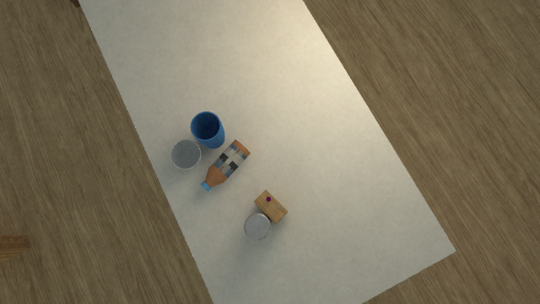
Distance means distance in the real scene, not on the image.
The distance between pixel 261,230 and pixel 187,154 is 0.335 m.
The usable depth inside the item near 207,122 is 0.116 m.
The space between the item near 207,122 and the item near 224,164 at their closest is 0.023 m.
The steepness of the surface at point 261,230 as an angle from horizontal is 1°.
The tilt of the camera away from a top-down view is 13°.
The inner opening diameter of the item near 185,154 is 0.081 m.
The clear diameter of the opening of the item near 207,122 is 0.074 m.
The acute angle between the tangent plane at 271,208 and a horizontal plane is 0°.
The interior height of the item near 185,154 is 0.058 m.
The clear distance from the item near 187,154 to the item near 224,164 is 0.030 m.
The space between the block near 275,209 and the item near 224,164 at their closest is 0.104 m.
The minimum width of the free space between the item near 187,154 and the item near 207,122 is 0.009 m.
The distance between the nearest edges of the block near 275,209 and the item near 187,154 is 0.190 m.
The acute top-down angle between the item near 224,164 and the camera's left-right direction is 48°.
